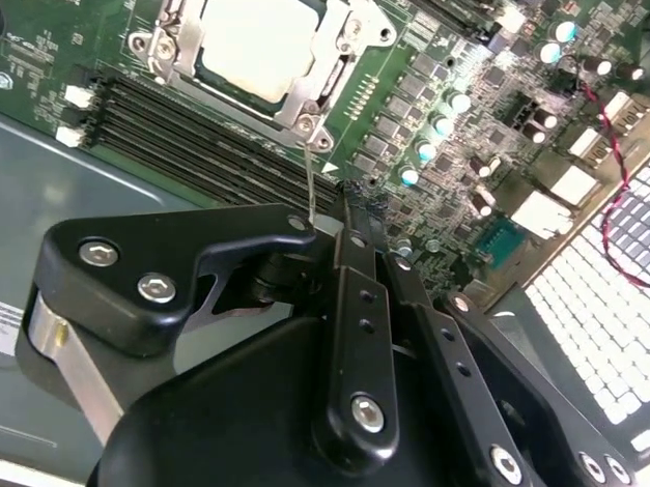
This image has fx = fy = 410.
Operator: I'd like to know the distance between the thin locking lever at (311, 184) and the spot at (329, 77). Report lengths in metres. Return JSON.
Robot: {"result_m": 0.053}
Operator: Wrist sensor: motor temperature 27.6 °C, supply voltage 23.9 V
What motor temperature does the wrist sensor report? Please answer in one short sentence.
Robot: The reported motor temperature is 27.6 °C.
Operator: Could you estimate how far the spot at (329, 77) is from the camera? Report lengths in metres. Return JSON.
Robot: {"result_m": 0.183}
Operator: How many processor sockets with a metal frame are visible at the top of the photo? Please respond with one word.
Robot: One
Operator: How far back from pixel (175, 20) is pixel (255, 145) along the optical axis? Report lengths in metres. Return JSON.
Robot: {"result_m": 0.031}
Operator: Between pixel (302, 286) and pixel (175, 20), how far is it? Report lengths in metres. Return JSON.
Robot: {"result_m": 0.134}
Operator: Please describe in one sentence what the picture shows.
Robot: A black robotic gripper is positioned over a green circuit board that holds a processor, long black memory slots and many small electronic components.
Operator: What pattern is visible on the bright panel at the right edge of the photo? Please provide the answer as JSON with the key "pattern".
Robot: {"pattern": "grid"}
